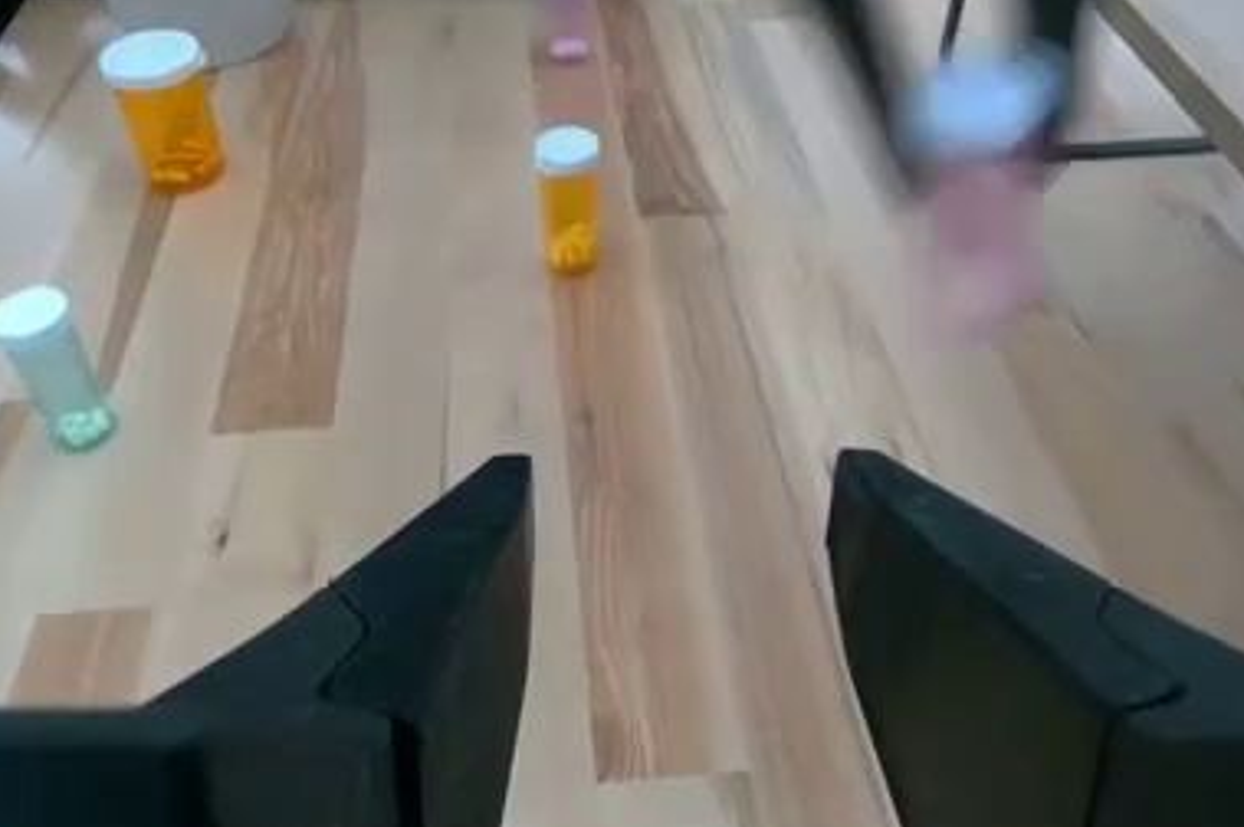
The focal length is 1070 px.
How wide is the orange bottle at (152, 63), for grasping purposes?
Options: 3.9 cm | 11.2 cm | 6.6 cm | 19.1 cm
3.9 cm
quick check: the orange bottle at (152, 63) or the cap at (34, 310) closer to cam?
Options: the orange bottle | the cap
the cap
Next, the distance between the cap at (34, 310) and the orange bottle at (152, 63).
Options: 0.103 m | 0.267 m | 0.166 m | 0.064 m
0.166 m
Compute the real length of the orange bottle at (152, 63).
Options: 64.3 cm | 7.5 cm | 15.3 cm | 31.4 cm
7.5 cm
